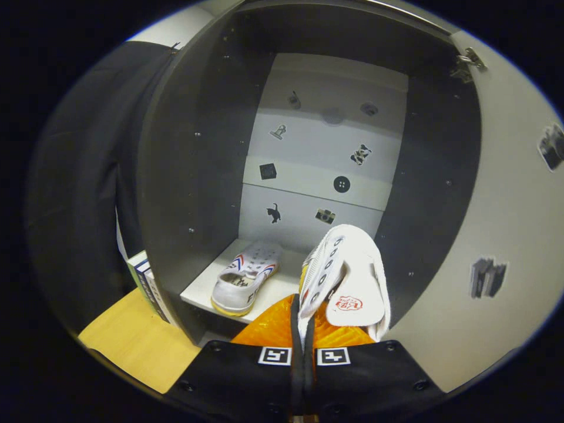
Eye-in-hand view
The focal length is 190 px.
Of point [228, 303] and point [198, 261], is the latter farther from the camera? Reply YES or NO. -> YES
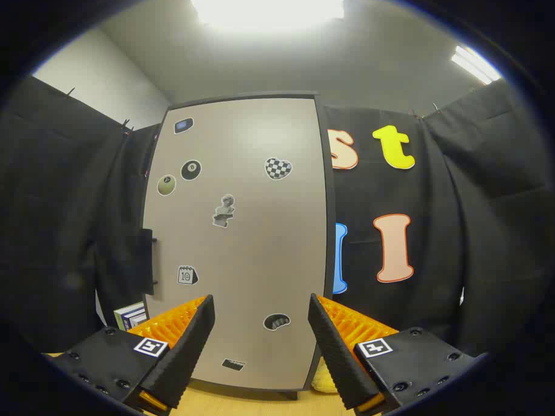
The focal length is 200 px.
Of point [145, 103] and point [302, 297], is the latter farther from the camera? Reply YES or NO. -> NO
